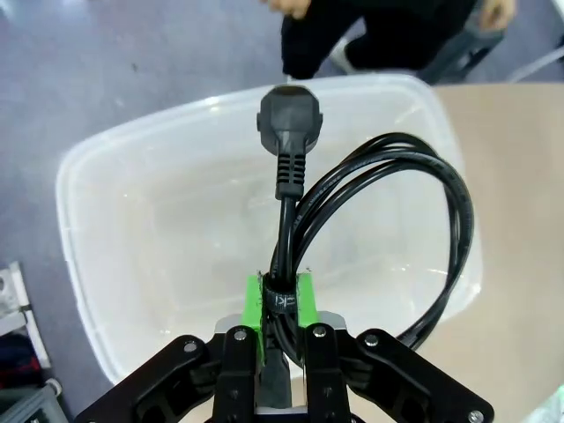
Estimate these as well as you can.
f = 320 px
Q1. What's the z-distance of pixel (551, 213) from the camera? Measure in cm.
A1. 38.8 centimetres.

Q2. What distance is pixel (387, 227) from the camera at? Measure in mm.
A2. 342 millimetres.

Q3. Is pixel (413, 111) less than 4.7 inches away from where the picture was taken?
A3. No.

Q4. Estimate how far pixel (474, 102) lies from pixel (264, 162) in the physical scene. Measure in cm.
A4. 31.3 centimetres.

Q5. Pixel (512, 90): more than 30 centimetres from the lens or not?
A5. Yes.

